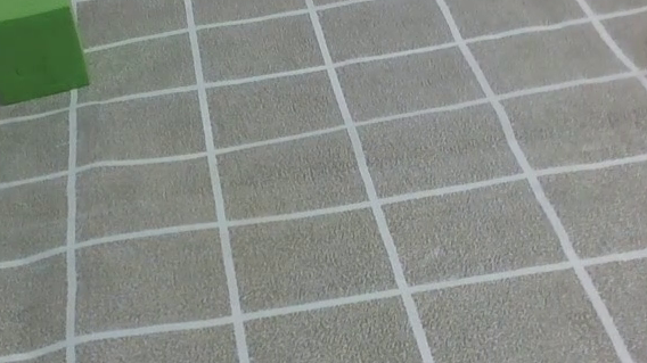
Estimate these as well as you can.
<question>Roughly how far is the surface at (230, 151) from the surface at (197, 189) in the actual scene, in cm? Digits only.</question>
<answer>2.2</answer>
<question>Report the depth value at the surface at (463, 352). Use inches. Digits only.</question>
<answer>11.1</answer>
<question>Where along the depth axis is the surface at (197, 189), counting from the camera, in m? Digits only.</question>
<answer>0.341</answer>
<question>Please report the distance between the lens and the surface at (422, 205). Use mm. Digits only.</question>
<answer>329</answer>
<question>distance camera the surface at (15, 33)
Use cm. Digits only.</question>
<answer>36.9</answer>
